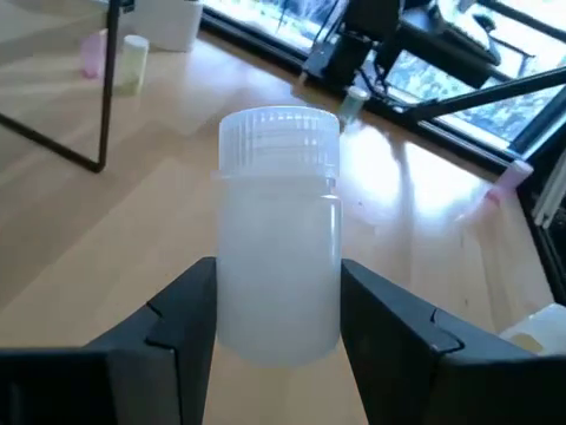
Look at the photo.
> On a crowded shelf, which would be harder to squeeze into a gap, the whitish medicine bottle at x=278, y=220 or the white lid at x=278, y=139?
The whitish medicine bottle.
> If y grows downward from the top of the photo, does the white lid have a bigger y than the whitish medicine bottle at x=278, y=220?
No.
